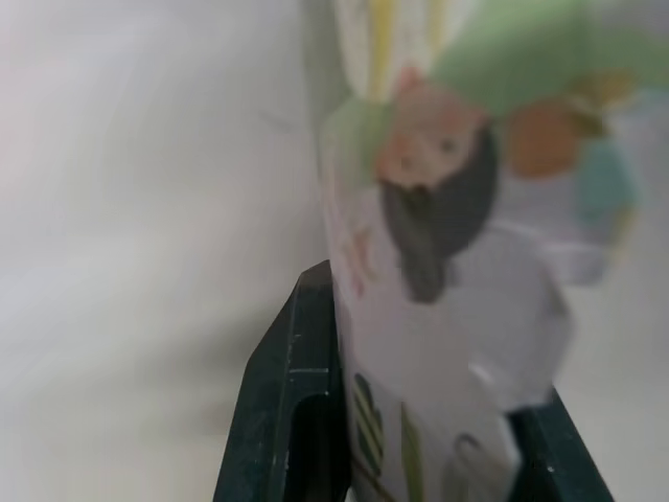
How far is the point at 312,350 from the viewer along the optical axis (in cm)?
6.5

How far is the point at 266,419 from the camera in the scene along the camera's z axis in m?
0.060

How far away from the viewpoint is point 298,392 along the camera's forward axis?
60 millimetres

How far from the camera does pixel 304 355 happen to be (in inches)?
2.54

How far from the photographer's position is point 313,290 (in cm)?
7.4

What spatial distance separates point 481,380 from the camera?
0.224 ft

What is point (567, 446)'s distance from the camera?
64 mm
